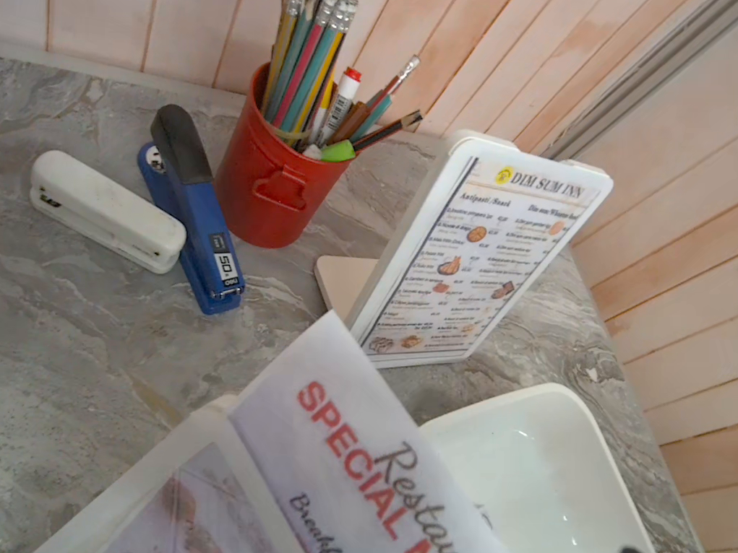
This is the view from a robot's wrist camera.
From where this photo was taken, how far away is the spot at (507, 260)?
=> 39.3 cm
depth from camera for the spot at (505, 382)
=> 51.8 cm
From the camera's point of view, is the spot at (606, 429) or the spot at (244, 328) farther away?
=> the spot at (606, 429)
